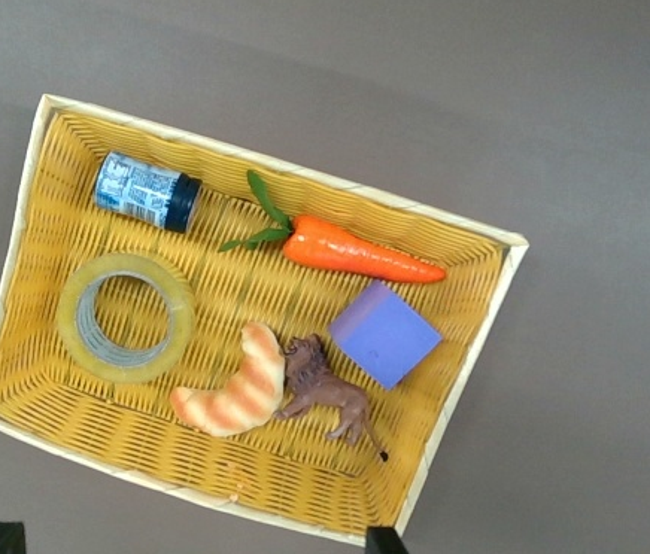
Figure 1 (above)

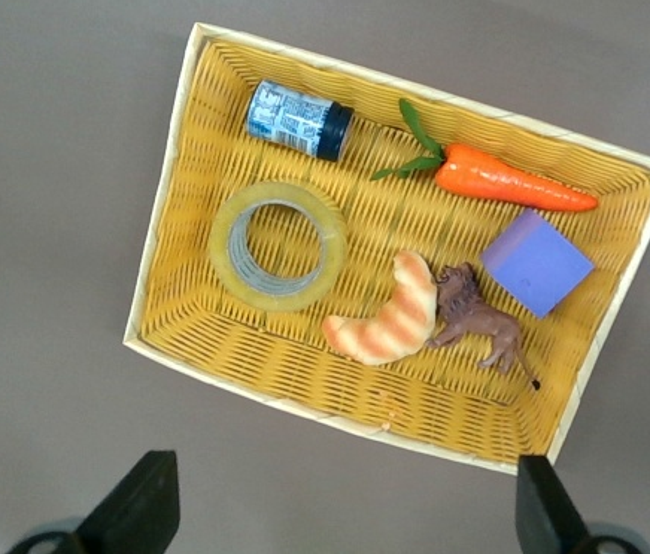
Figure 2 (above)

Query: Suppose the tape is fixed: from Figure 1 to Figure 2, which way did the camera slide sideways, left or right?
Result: left
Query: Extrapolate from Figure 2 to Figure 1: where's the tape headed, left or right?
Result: left
